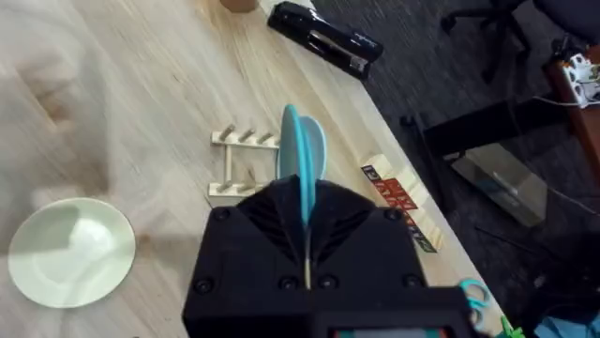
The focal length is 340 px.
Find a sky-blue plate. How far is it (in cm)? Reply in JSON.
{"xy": [302, 154], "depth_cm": 18.9}
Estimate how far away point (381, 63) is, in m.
1.752
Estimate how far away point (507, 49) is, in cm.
222.5
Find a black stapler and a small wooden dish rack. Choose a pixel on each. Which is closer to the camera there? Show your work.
Black stapler: at (322, 38), depth ≈ 51.9 cm
Small wooden dish rack: at (238, 168), depth ≈ 46.3 cm
Depths: 46.3 < 51.9
Answer: small wooden dish rack
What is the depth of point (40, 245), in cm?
35.8
